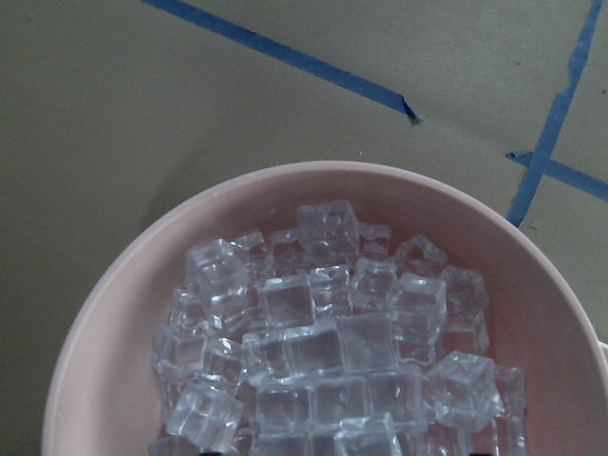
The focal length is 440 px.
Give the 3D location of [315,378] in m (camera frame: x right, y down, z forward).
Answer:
(0.005, 0.065, 0.189)

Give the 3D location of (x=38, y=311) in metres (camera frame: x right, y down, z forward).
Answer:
(-0.154, 0.049, 0.253)

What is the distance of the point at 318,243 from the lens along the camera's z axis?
198 millimetres

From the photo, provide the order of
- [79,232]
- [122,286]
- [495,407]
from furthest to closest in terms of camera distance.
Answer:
[79,232]
[495,407]
[122,286]

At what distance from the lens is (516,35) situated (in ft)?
0.885

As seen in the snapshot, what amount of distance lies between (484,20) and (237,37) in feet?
0.499

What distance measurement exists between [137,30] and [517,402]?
11.23 inches

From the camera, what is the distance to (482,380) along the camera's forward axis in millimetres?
183

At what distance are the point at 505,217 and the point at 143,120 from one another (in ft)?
0.733

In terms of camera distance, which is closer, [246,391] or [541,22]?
[246,391]

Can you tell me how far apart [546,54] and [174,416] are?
0.291 m

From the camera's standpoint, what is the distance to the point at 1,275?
0.255 meters

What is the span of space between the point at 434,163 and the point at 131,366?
0.196m

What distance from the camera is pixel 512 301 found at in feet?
0.601

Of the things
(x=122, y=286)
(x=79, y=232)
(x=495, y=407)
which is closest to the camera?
(x=122, y=286)

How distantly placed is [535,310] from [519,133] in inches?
5.29

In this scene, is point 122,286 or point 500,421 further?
point 500,421

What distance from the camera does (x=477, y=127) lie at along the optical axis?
26.5cm

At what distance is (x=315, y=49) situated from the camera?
26.7 cm

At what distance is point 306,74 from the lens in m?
0.266

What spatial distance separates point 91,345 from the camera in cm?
15.8

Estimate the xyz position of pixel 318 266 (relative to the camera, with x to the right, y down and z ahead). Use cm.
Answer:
(0.6, 1.8, 20.2)
